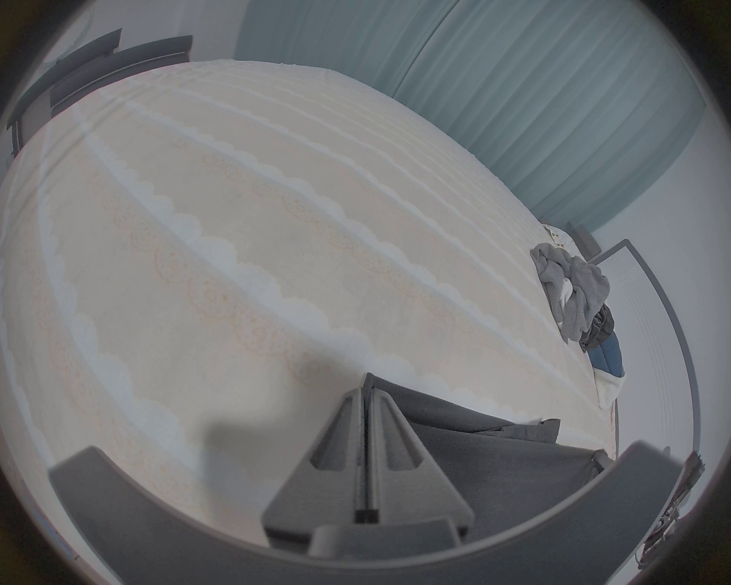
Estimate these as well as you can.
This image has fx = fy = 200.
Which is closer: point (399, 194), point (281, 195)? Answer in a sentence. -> Between point (399, 194) and point (281, 195), the one closer to the camera is point (281, 195).
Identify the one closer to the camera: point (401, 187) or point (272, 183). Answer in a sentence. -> Out of point (401, 187) and point (272, 183), closest to the camera is point (272, 183).
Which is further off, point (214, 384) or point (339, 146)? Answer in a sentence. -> Between point (214, 384) and point (339, 146), the greater distance from the camera belongs to point (339, 146).
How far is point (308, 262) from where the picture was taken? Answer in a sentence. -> From where the picture was taken, point (308, 262) is about 4.3 inches away.
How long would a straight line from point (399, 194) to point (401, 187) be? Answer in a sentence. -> The real-world distance between point (399, 194) and point (401, 187) is approximately 0.7 inches.
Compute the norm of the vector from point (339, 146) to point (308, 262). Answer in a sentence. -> The estimated distance from point (308, 262) to point (339, 146) is 6.8 inches.
